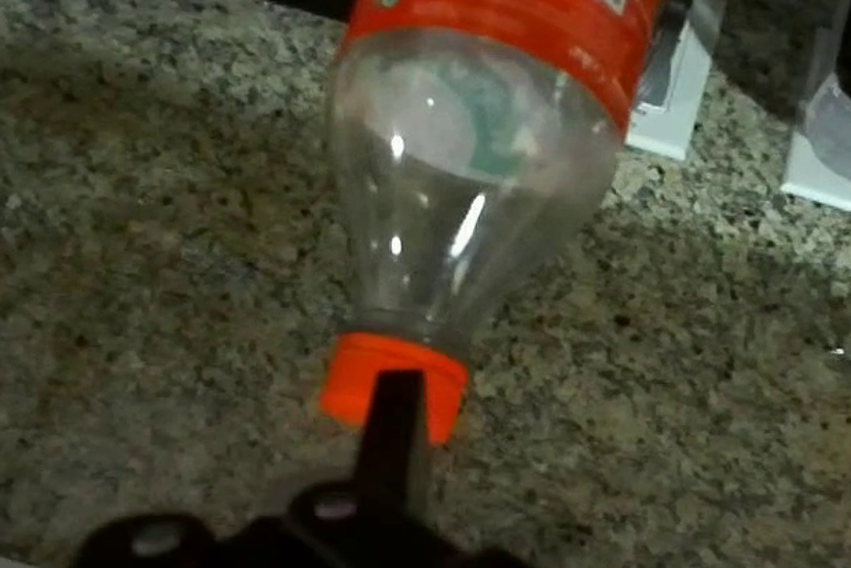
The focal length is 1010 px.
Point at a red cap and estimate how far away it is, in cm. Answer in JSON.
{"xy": [362, 352], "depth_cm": 21.3}
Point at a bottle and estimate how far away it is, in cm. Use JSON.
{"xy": [495, 40], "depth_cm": 21.1}
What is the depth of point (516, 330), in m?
0.545
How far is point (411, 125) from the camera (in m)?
0.214
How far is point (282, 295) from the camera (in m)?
0.542
